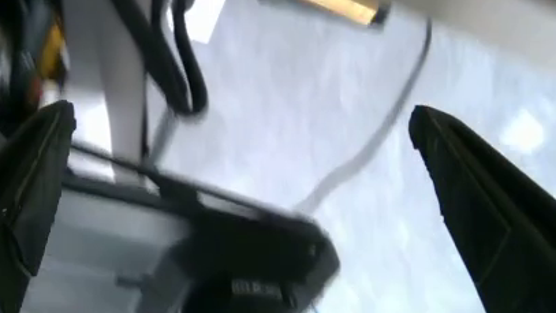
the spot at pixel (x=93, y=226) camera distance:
12.4 inches.
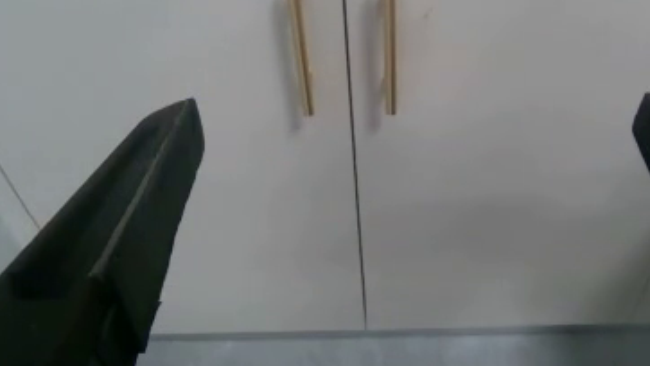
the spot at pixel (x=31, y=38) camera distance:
21.9 inches.
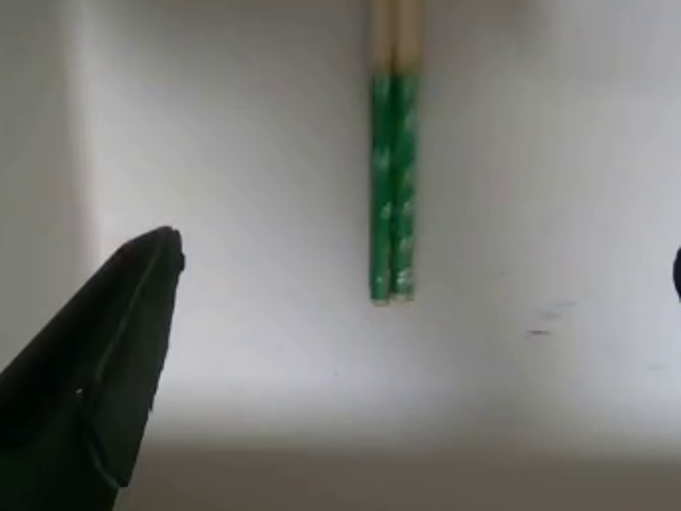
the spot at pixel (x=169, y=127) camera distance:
8.5 inches.
